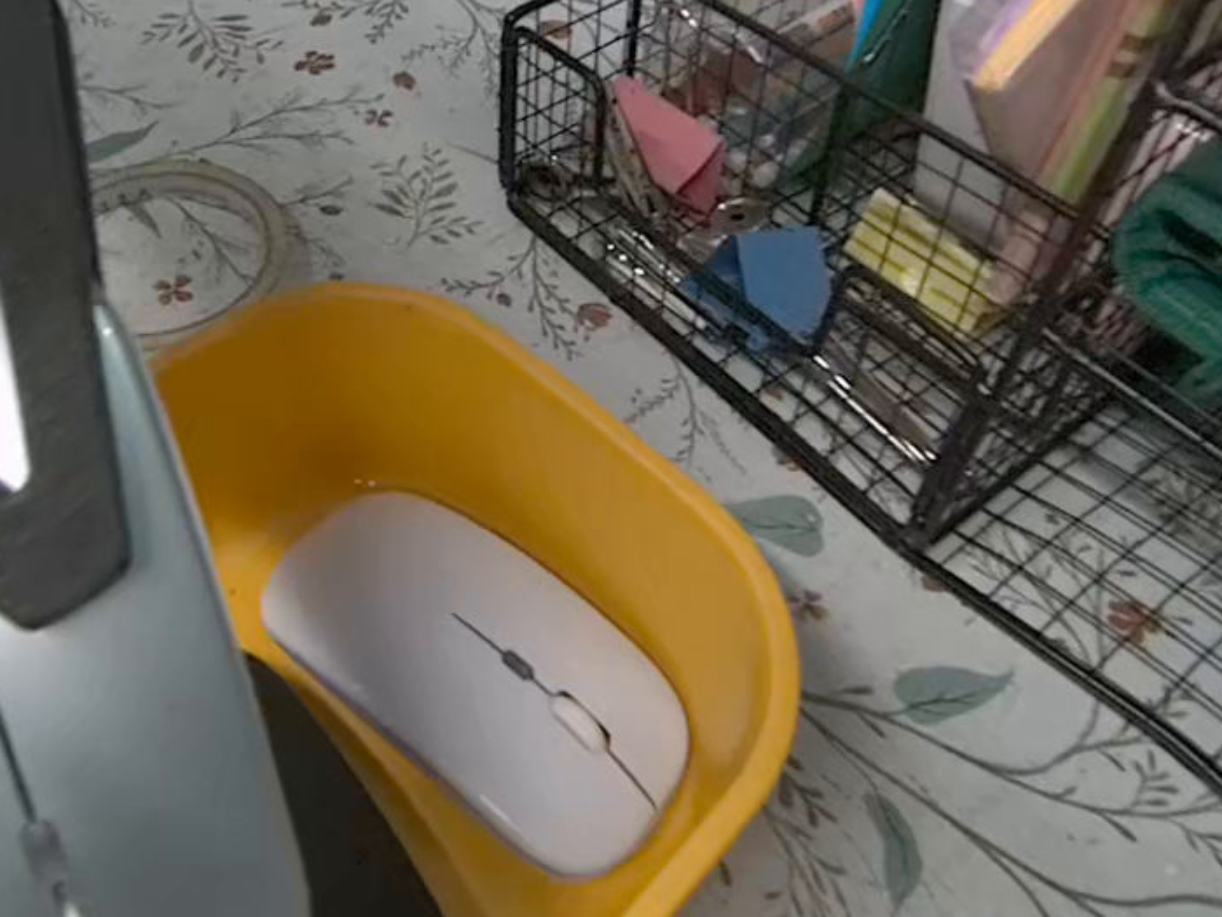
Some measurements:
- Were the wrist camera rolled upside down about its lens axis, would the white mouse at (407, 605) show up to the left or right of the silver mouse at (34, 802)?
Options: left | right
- left
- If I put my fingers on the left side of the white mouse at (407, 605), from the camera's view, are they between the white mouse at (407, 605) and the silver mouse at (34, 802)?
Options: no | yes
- yes
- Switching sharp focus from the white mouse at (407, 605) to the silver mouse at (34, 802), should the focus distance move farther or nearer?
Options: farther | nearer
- nearer
